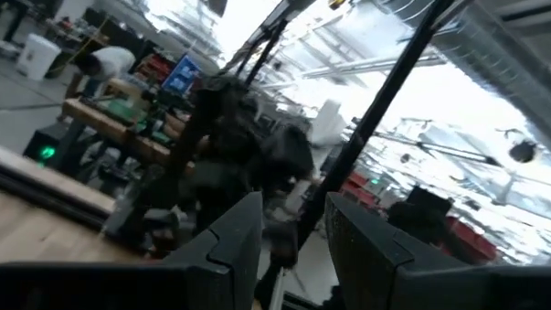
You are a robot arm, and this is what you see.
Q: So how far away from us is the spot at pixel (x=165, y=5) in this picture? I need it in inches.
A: 187.6 inches
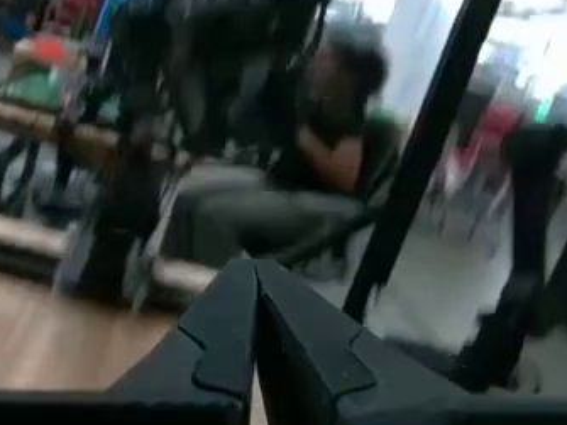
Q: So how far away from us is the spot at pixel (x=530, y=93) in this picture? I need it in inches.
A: 196.8 inches
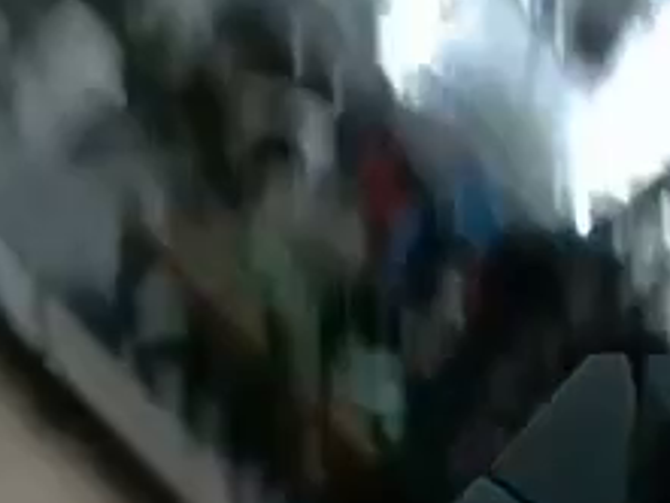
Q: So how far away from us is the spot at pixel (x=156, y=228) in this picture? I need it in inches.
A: 75.6 inches
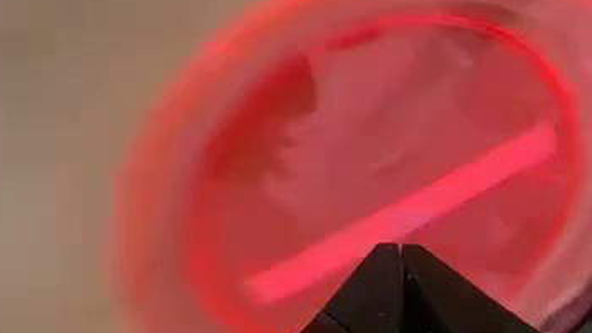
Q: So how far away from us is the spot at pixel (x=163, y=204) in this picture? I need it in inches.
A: 5.6 inches
